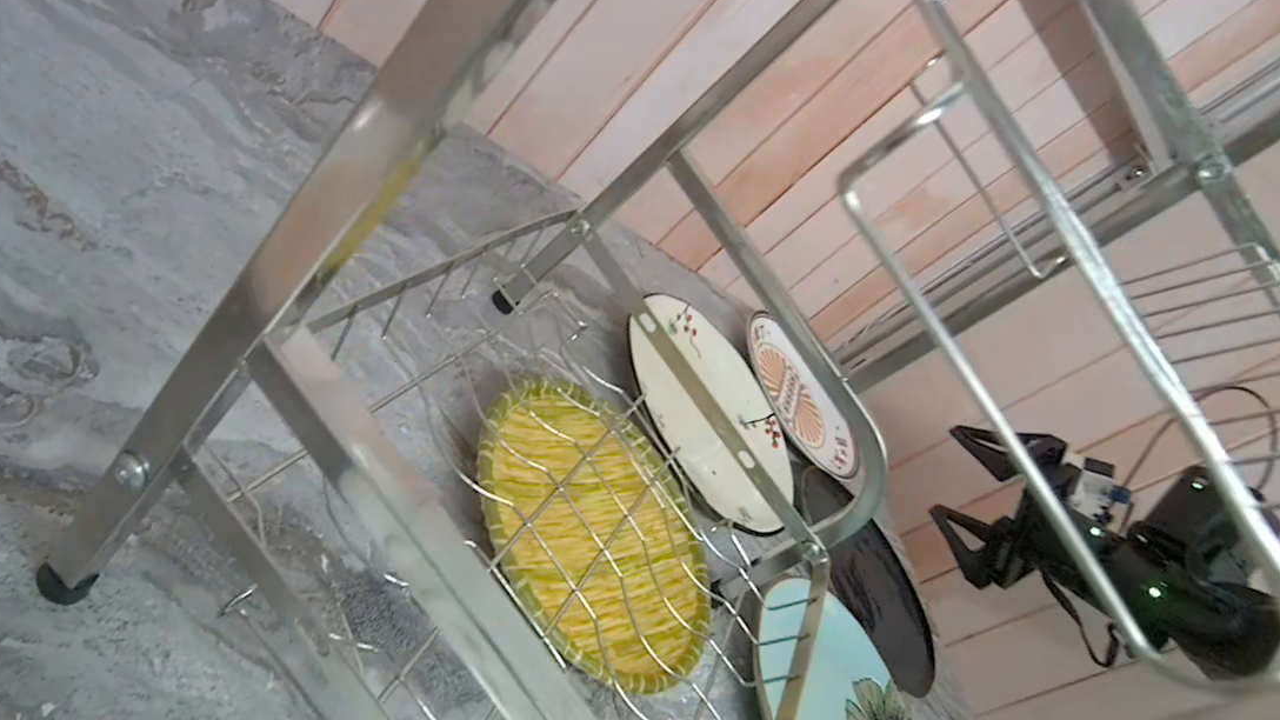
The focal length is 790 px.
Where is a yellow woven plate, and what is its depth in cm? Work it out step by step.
Location: (604, 564)
Edges: (507, 392), (682, 677)
Apparent span = sqrt((682 - 507)^2 + (677 - 392)^2) = 334 px
Actual span ≈ 17.5 cm
Depth = focal length * actual span / apparent span = 790 * 17.5 / 334 = 41.4 cm
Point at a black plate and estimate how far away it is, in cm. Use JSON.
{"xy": [871, 582], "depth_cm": 68.9}
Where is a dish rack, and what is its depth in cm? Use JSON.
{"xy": [494, 318], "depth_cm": 50.3}
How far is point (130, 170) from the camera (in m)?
0.357
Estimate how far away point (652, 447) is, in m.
0.518
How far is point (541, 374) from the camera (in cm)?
50.7
